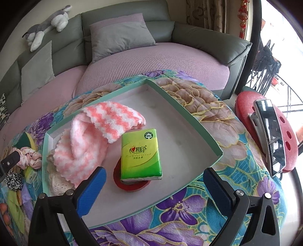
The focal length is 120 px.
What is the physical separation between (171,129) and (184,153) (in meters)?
0.047

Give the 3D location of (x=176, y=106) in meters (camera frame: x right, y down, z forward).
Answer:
(0.040, -0.047, 0.198)

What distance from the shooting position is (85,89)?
1.201 feet

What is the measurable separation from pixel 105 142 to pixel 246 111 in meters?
0.326

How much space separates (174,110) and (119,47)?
594mm

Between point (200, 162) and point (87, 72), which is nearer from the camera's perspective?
point (200, 162)

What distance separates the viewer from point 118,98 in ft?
0.809

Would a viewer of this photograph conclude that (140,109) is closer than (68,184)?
No

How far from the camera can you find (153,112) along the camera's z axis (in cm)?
21.9

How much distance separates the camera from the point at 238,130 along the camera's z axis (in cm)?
17.6

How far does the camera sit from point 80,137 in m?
0.143

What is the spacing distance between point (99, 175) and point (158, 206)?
0.299 ft

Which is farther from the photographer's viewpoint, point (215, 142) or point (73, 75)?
point (73, 75)

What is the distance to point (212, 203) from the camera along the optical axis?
0.123 m

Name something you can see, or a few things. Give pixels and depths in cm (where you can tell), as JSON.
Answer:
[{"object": "red stool", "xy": [246, 104], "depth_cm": 24.2}, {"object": "pink-and-white fluffy cloth", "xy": [90, 136], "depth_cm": 16.1}, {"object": "green tissue pack", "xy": [141, 154], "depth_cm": 13.1}, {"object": "red ring", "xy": [133, 186]}, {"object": "plush toy", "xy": [47, 24]}]

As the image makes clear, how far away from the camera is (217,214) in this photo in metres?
0.113

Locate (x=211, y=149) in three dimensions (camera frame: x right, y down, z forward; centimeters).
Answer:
(8.6, 2.3, 15.8)

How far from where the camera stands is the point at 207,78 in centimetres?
46.1
